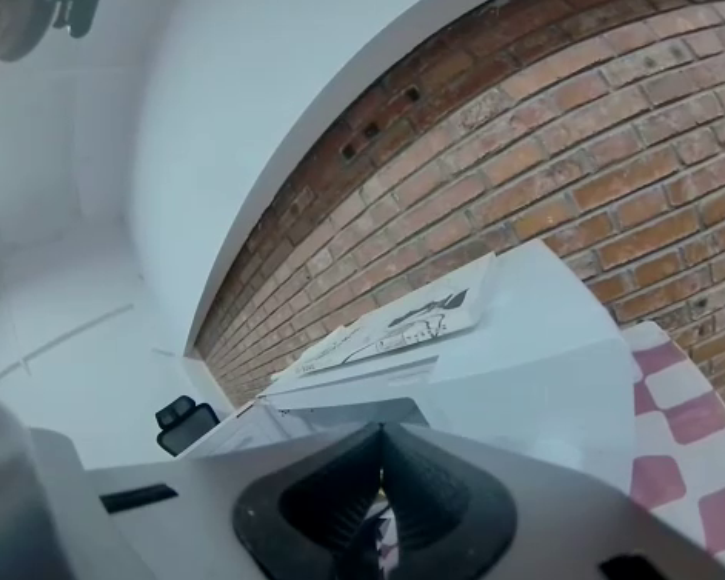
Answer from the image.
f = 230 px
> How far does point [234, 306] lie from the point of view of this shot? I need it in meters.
About 1.130 metres.
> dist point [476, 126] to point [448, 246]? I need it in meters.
Roughly 0.247 metres in a straight line.
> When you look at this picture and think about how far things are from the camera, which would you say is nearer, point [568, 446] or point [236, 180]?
Point [568, 446] is nearer the lens.
